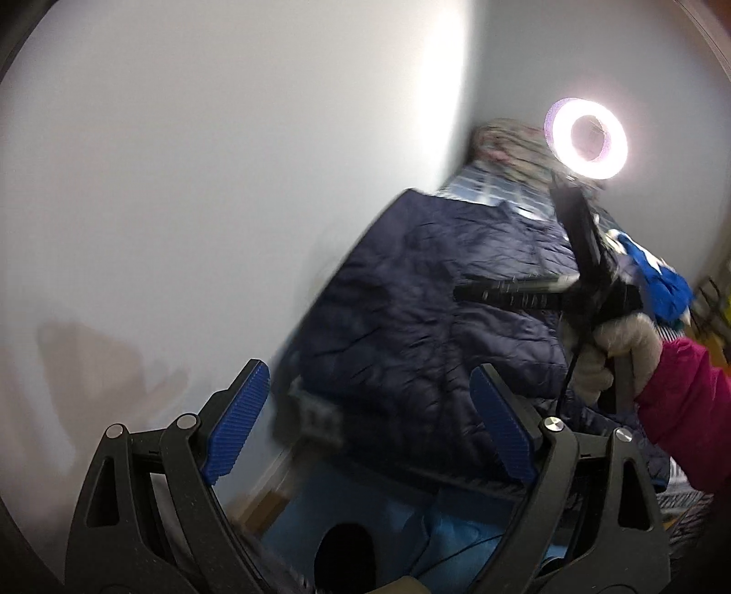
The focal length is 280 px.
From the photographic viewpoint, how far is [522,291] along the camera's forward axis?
18.7 centimetres

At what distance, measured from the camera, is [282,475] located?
47.2cm

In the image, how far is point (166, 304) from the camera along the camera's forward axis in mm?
174

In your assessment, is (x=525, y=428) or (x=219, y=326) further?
(x=219, y=326)

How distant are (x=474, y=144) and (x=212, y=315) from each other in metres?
1.389

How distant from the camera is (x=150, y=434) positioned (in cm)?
6.3

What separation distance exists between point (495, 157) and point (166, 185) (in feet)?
4.618

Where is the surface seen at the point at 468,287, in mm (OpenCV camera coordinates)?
(81, -5, 209)

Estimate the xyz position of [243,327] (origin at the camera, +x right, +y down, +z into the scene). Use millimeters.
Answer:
(-124, 35, 270)

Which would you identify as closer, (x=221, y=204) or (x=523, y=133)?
(x=221, y=204)

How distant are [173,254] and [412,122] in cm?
48.9

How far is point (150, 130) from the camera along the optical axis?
4.30 inches

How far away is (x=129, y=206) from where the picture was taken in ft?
0.391

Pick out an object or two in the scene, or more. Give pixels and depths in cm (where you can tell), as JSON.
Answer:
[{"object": "magenta sleeve", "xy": [685, 411]}, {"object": "lit ring light", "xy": [589, 140]}, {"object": "navy quilted puffer jacket", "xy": [434, 320], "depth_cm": 38.9}]

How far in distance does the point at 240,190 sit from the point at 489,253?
523 millimetres

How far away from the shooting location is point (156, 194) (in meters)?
0.135

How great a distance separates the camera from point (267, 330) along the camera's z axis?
31.3 centimetres

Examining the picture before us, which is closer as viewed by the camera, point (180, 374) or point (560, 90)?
point (180, 374)
